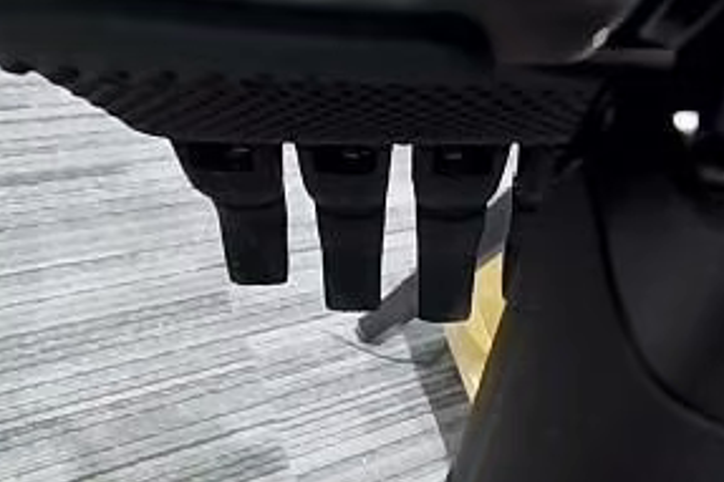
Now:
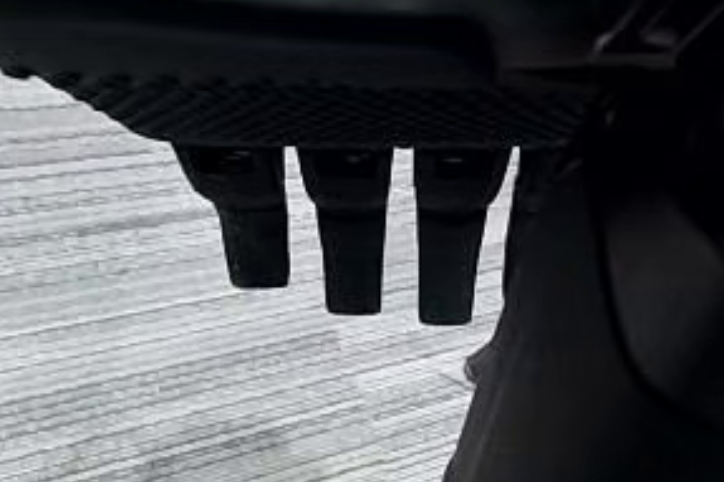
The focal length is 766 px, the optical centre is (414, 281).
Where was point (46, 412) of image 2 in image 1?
out of view
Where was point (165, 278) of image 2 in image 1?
[44, 238]
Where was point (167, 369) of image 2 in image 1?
[48, 330]
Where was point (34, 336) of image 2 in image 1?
out of view
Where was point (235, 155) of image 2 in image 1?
on the gripper
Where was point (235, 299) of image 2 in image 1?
[121, 259]
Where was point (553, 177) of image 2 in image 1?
on the gripper
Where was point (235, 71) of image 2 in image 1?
on the gripper
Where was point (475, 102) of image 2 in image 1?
on the gripper
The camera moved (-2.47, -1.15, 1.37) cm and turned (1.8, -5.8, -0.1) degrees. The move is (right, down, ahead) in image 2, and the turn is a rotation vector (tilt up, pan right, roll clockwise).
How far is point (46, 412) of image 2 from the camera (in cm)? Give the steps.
In image 1: out of view, so can't triangulate
Depth by eye: about 52.1 cm
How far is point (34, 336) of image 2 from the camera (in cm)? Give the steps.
In image 1: out of view, so can't triangulate
Depth by eye: about 53.0 cm
